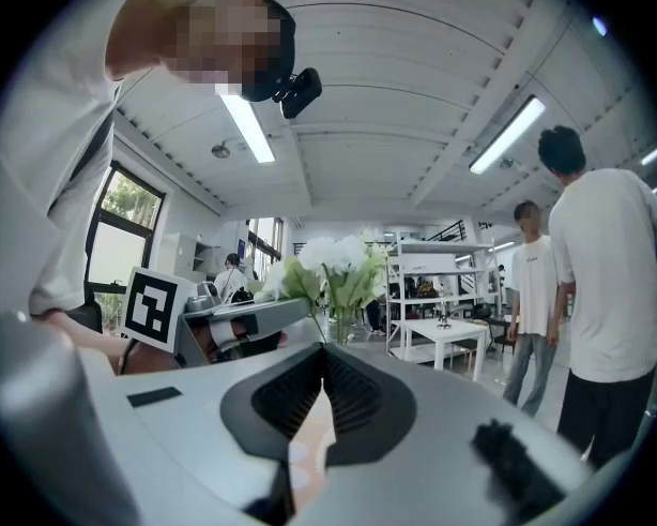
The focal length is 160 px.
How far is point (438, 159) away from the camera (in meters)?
1.763

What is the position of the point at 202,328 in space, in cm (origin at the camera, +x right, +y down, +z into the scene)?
(-12.2, 6.4, 12.6)

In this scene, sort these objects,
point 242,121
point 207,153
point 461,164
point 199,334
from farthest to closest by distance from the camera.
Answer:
point 461,164 → point 207,153 → point 242,121 → point 199,334

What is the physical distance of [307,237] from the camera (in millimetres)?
5208

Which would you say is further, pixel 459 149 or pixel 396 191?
pixel 396 191

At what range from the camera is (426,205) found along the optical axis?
2861 millimetres

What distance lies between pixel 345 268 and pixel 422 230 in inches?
311.64

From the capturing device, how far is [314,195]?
9.300ft

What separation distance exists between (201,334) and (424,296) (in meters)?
2.842

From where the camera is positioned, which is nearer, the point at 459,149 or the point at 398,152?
the point at 459,149

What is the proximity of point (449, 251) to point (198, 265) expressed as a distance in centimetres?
427.9

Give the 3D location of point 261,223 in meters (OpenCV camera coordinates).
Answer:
(-1.960, -1.164, 4.449)

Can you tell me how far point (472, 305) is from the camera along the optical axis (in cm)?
213.7

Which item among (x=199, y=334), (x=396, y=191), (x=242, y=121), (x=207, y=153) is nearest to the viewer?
(x=199, y=334)

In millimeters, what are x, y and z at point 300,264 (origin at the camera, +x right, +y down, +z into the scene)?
(-33, 1, 183)

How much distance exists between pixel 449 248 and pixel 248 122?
10.518 feet

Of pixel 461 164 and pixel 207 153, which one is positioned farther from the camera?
pixel 461 164

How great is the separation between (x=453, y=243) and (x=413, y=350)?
183.5 centimetres

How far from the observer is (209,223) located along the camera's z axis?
262.3cm

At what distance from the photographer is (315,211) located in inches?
113.35

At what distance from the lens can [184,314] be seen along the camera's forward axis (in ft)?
0.379

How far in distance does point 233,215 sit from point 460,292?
22.313 ft

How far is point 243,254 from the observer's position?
3.842 meters
